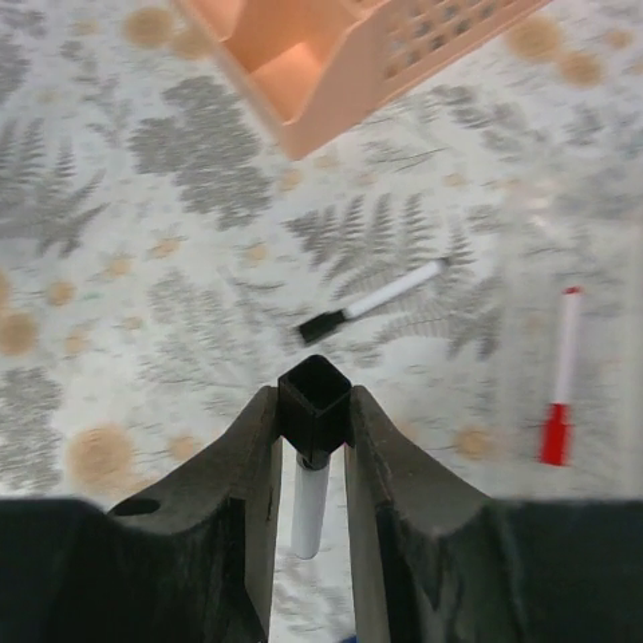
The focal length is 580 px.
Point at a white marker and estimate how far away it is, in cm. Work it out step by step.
Location: (324, 324)
Edges: (302, 336), (448, 262)
Size in the image = sqrt((448 - 302)^2 + (336 - 262)^2) = 164 px
Physical size: about 10.3 cm
Depth = focal length * physical size / size in the image = 580 * 10.3 / 164 = 36.4 cm
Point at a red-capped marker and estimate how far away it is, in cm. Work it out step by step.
Location: (557, 429)
Edges: (552, 463), (572, 286)
Size in the image = sqrt((572 - 552)^2 + (463 - 286)^2) = 178 px
Physical size: about 10.5 cm
Depth = focal length * physical size / size in the image = 580 * 10.5 / 178 = 34.2 cm
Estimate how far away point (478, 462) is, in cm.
33.6
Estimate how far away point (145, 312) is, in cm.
38.1
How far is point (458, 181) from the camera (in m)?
0.387
